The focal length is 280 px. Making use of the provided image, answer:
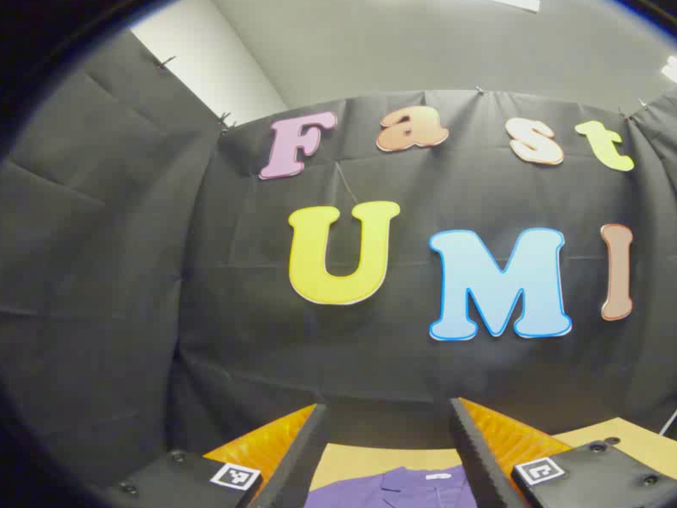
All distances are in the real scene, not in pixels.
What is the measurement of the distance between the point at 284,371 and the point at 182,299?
58.2cm

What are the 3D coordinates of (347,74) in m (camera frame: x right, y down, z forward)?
(-0.015, -2.134, 2.285)

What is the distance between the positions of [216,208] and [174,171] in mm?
329

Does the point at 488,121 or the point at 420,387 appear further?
the point at 488,121

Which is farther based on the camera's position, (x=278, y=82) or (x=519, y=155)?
(x=278, y=82)

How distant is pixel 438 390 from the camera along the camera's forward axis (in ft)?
2.024

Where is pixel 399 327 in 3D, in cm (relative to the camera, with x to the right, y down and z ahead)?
(16.4, 22.9, 70.6)

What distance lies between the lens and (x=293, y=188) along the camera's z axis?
1001 millimetres

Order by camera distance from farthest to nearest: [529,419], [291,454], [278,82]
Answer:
[278,82], [529,419], [291,454]

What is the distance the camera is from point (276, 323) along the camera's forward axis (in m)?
0.835

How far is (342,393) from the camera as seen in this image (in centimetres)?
70.1

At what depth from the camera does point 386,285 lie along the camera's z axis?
29.73 inches

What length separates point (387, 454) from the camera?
0.546 m

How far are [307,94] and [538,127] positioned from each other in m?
2.671

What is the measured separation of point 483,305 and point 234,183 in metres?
1.113

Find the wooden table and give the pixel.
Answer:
[642, 445]

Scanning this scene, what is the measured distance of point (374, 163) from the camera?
91.6 cm

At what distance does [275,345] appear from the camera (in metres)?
0.815
